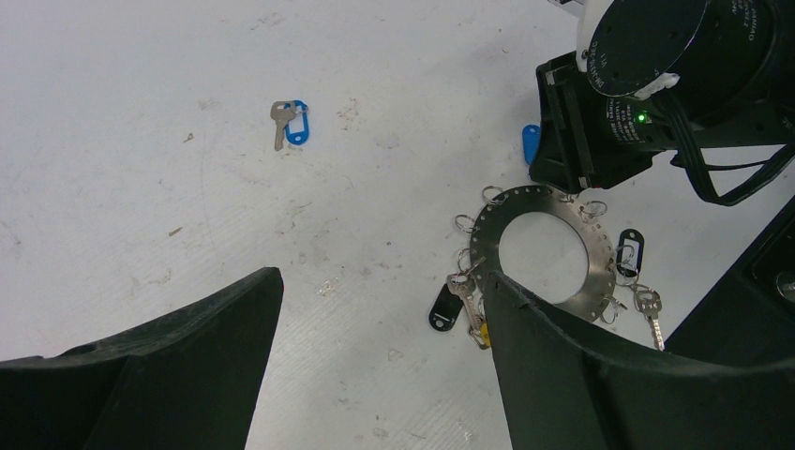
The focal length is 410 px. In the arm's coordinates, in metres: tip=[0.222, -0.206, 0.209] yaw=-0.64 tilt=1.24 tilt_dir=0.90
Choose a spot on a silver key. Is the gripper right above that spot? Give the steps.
Silver key: pixel (282, 114)
Spot straight below the gripper: (365, 333)
Offset right in the picture ≈ -0.089 m
Offset up in the picture ≈ 0.203 m
Picture right, in the arm's axes = (cos(yaw), sin(yaw)) = (cos(-0.64), sin(-0.64)) = (0.802, -0.597)
Picture up, in the arm's axes = (-sin(yaw), cos(yaw)) = (0.597, 0.802)
Move = offset right × picture right + offset up × picture up = -0.089 × (0.802, -0.597) + 0.203 × (0.597, 0.802) = (0.050, 0.216) m
Goal = tip + move = (0.222, -0.206) + (0.050, 0.216) = (0.272, 0.010) m
Length of the move = √(0.050² + 0.216²) = 0.222 m
Lined up (within 0.02 m)? 0.222 ≥ 0.02, so no
